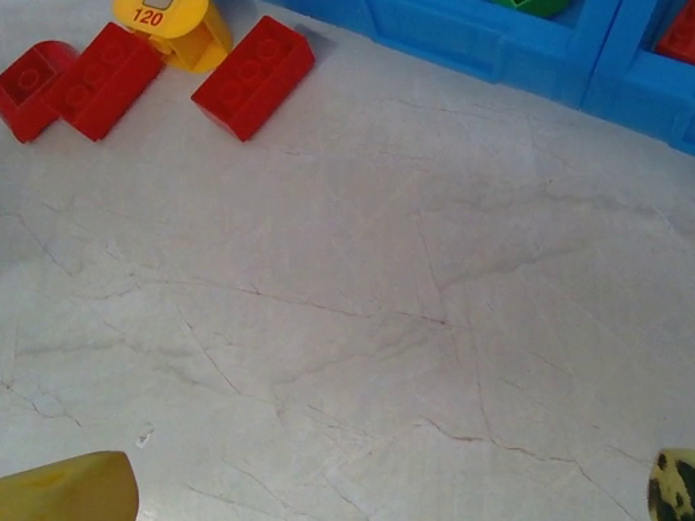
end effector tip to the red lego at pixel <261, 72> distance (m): 0.25
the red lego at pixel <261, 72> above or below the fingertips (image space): above
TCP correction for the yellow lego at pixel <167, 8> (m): 0.12 to the left; 0.08 up
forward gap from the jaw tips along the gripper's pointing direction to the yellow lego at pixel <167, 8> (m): 0.26
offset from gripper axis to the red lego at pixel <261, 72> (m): 0.07 to the left; 0.05 up
